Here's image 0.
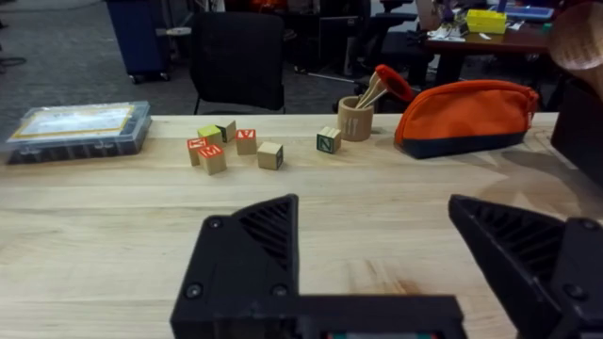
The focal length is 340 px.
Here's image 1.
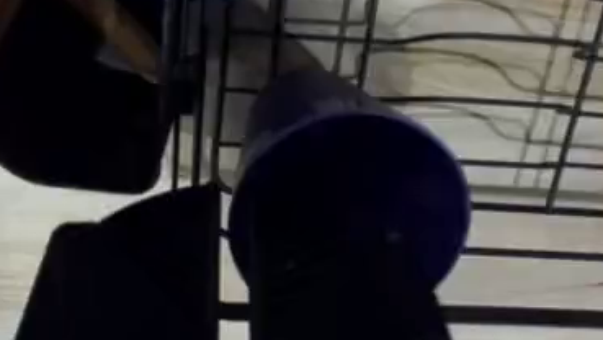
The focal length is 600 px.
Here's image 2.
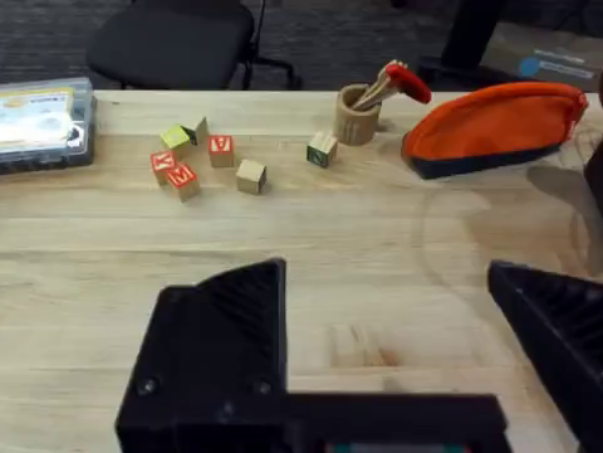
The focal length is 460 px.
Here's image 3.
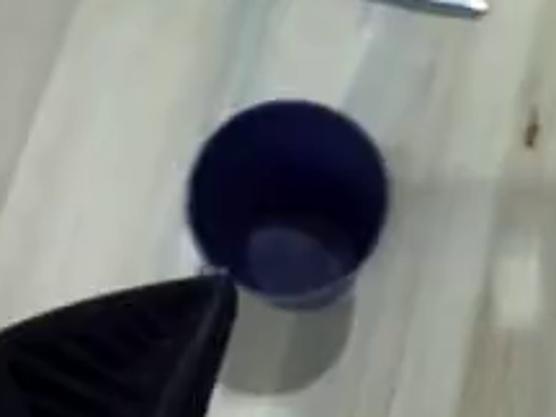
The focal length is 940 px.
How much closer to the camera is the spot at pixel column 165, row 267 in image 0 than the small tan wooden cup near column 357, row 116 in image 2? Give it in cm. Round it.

22

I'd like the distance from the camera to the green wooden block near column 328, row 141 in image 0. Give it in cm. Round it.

54

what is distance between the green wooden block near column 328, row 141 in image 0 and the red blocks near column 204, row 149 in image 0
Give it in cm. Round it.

19

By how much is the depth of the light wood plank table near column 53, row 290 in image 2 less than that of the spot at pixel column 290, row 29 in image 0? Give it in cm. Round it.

278

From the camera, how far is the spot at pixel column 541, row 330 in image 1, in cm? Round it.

38

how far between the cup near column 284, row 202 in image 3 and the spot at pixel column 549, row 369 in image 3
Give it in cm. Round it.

15

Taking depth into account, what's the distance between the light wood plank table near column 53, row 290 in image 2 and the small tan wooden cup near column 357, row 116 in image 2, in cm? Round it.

42

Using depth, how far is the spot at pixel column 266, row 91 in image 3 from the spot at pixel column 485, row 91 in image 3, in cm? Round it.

11

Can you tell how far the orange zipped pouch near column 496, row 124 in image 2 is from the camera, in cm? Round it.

58

